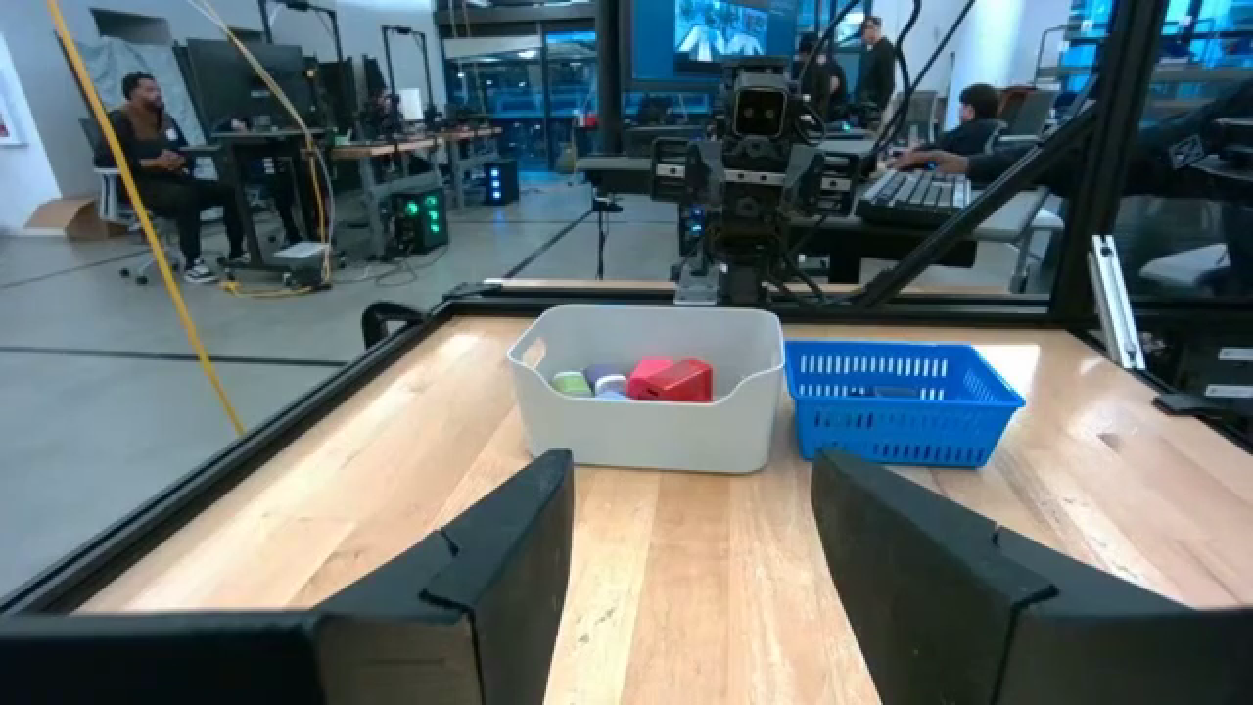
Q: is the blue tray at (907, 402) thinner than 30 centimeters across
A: Yep.
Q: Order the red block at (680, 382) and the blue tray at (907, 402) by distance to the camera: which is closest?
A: The nearer one is the blue tray.
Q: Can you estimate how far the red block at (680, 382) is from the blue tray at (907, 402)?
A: Just about 16.0 centimeters.
